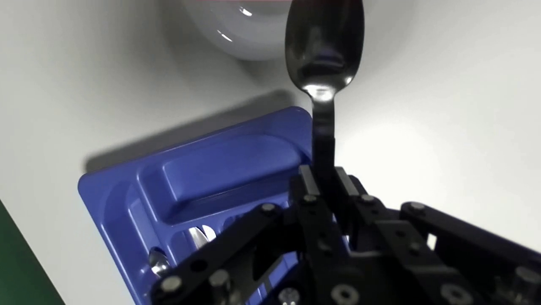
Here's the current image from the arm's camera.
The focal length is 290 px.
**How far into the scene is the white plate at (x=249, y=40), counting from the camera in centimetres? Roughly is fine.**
about 33 cm

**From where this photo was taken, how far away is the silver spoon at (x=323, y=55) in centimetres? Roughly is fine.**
about 15 cm

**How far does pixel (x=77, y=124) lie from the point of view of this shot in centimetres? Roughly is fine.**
about 37 cm

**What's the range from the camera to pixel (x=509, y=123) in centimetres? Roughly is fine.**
about 34 cm

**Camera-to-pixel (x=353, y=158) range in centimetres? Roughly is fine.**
about 36 cm

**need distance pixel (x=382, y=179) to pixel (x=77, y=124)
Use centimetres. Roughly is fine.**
about 39 cm

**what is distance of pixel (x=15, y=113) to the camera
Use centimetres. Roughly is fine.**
about 37 cm

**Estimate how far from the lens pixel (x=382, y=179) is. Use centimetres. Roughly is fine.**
about 36 cm

